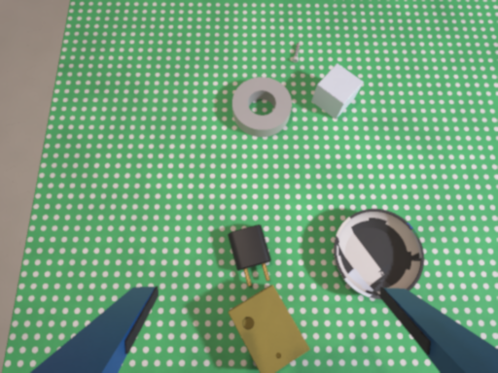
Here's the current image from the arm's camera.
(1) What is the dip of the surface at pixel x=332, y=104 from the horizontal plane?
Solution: 90°.
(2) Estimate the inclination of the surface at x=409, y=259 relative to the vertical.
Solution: 42°.
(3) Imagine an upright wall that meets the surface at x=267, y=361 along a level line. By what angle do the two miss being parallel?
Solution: 90°.
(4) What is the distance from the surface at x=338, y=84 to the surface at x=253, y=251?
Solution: 8.0 inches.
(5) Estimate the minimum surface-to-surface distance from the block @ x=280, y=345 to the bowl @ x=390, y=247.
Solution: 2.5 inches.
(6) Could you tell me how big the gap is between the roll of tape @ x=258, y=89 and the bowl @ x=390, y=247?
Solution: 4.9 inches.
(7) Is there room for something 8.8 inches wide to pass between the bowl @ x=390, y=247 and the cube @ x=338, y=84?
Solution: No.
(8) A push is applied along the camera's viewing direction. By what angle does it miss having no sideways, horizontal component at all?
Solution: 17°.
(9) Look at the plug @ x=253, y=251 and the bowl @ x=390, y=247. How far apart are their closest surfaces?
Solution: 2.4 inches.
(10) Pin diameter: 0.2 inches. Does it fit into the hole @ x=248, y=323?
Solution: Yes.
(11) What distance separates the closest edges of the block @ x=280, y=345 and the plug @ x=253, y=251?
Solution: 0.2 inches.
